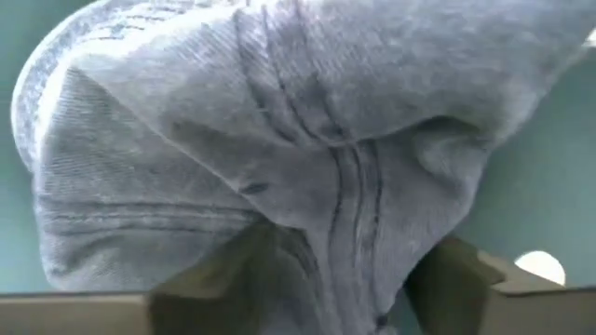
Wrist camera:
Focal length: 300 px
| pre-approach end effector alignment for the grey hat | Left 7mm, up 42mm. |
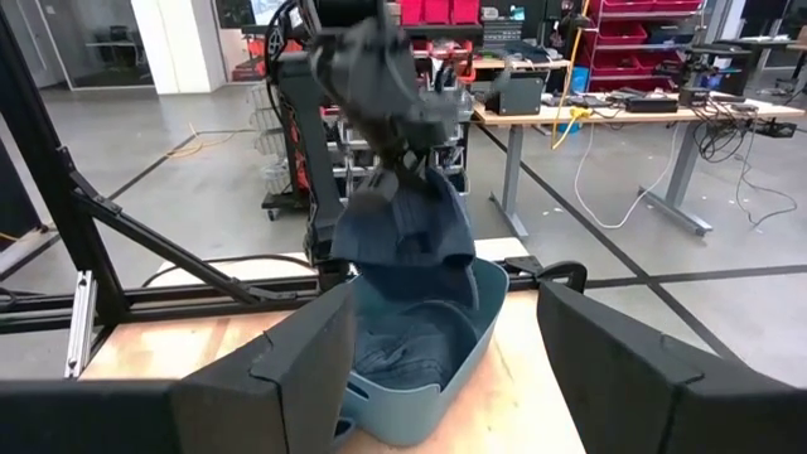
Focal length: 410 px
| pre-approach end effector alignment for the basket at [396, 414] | Left 21mm, down 279mm. |
